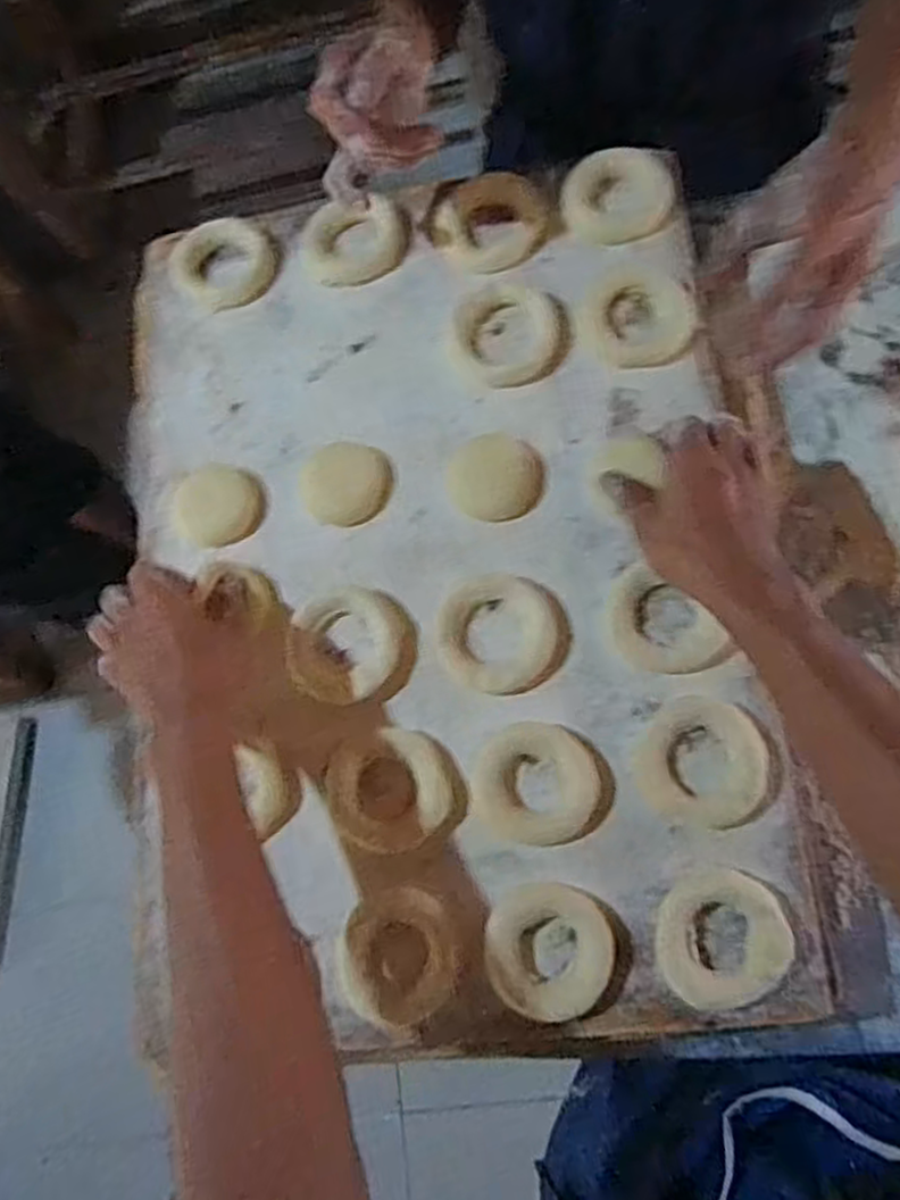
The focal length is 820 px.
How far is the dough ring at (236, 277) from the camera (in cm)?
62.8
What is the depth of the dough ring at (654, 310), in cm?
56.2
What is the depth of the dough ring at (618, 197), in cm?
59.2
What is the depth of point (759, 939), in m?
0.465
